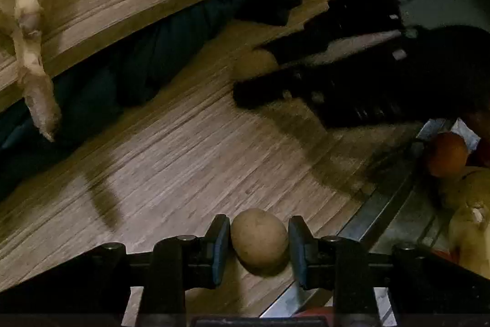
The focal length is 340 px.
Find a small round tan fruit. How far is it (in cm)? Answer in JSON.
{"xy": [259, 237], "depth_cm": 14.5}
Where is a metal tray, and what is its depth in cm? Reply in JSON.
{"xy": [403, 210], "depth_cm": 19.2}
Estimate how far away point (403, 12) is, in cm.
15.6
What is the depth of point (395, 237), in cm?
18.2
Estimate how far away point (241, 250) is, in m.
0.148
